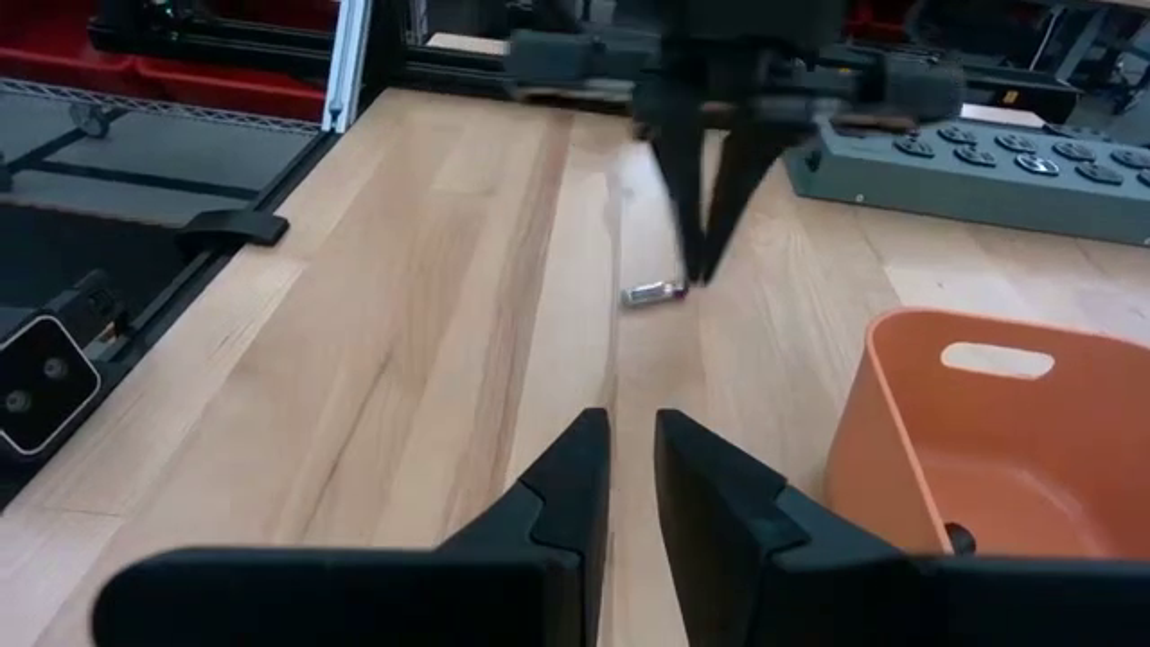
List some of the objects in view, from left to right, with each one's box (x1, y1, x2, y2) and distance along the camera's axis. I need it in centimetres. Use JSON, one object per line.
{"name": "metal wire shelf", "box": [0, 77, 320, 137], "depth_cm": 137.0}
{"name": "red plastic bin", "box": [137, 58, 325, 120], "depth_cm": 139.9}
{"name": "small black object", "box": [176, 210, 289, 255], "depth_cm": 34.5}
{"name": "gray power strip", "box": [785, 120, 1150, 246], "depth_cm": 45.1}
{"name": "orange plastic bin", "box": [827, 311, 1150, 561], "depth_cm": 25.6}
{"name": "small black object", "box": [943, 521, 978, 555], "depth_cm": 22.9}
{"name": "small black object", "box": [954, 146, 997, 167], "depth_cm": 47.0}
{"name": "small black object", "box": [995, 133, 1037, 153], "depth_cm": 50.1}
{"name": "small black object", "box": [1015, 153, 1060, 176], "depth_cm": 47.0}
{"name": "small black object", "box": [1053, 140, 1096, 162], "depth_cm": 49.7}
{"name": "small black object", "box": [1076, 162, 1123, 185], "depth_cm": 46.8}

